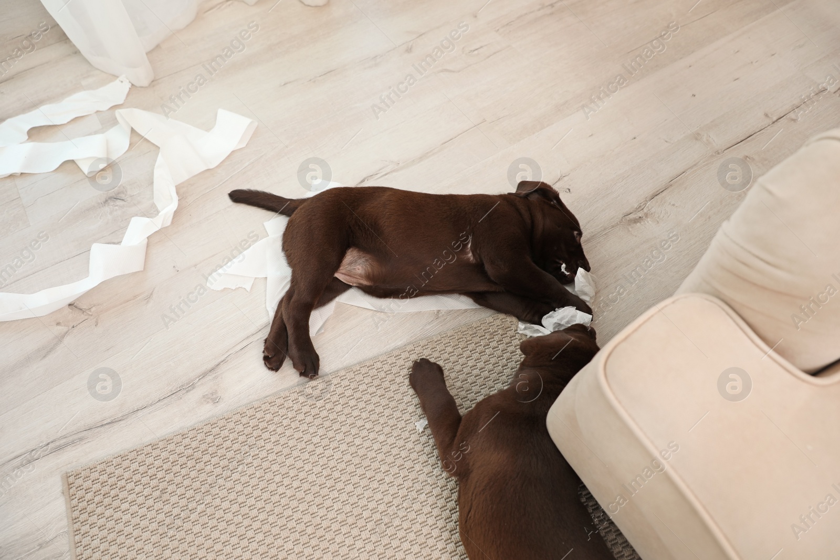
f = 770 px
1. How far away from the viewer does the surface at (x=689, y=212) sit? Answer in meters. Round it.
1.3
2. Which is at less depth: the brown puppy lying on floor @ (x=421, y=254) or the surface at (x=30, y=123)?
brown puppy lying on floor @ (x=421, y=254)
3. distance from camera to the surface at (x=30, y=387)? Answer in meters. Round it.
1.1
